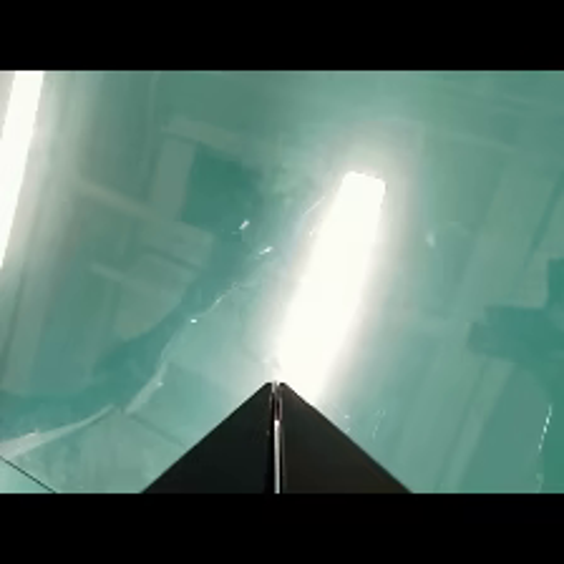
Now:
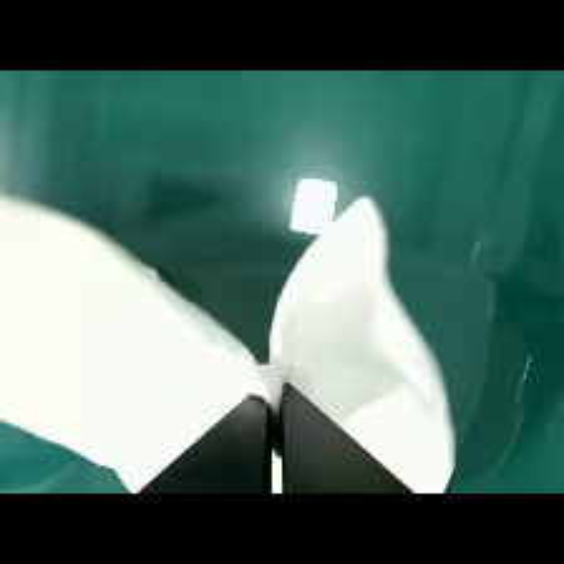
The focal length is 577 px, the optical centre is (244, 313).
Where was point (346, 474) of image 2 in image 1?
on the gripper
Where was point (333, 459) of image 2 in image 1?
on the gripper
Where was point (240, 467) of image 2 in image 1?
on the gripper
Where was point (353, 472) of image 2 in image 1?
on the gripper
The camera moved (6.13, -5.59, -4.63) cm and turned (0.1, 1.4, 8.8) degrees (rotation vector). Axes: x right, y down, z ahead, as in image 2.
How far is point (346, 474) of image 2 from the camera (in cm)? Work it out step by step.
Match in image 1: it moves with the camera, so can't triangulate
Depth by eye ≈ 11.1 cm
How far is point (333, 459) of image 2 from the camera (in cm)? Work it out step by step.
Match in image 1: it moves with the camera, so can't triangulate
Depth by eye ≈ 11.8 cm
